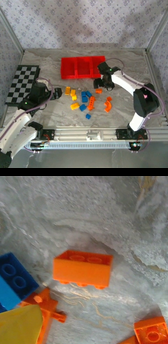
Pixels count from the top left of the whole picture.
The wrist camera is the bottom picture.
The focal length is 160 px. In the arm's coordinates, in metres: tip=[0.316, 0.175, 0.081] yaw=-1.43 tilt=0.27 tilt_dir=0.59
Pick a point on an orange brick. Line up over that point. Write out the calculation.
Orange brick: pixel (82, 268)
Where the gripper would land: (116, 274)
Offset right in the picture ~ -0.025 m
Offset up in the picture ~ 0.017 m
Picture right, in the arm's axes = (cos(yaw), sin(yaw)) = (cos(-1.43), sin(-1.43)) = (0.140, -0.990)
Picture up, in the arm's axes = (-sin(yaw), cos(yaw)) = (0.990, 0.140)
Move = offset right * picture right + offset up * picture up = -0.025 * (0.140, -0.990) + 0.017 * (0.990, 0.140) = (0.013, 0.027) m
Target = tip + move = (0.316, 0.175) + (0.013, 0.027) = (0.329, 0.202) m
Length of the move = sqrt(0.013**2 + 0.027**2) = 0.030 m
Lined up before the move (within 0.02 m)? 0.030 >= 0.02, so no
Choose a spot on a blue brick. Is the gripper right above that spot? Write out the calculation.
Blue brick: pixel (6, 278)
Where the gripper would land: (116, 274)
Offset right in the picture ~ -0.103 m
Offset up in the picture ~ 0.002 m
Picture right, in the arm's axes = (cos(yaw), sin(yaw)) = (cos(-1.43), sin(-1.43)) = (0.140, -0.990)
Picture up, in the arm's axes = (-sin(yaw), cos(yaw)) = (0.990, 0.140)
Move = offset right * picture right + offset up * picture up = -0.103 * (0.140, -0.990) + 0.002 * (0.990, 0.140) = (-0.012, 0.102) m
Target = tip + move = (0.316, 0.175) + (-0.012, 0.102) = (0.304, 0.277) m
Length of the move = sqrt((-0.012)**2 + 0.102**2) = 0.103 m
Lined up (within 0.02 m)? 0.103 >= 0.02, so no
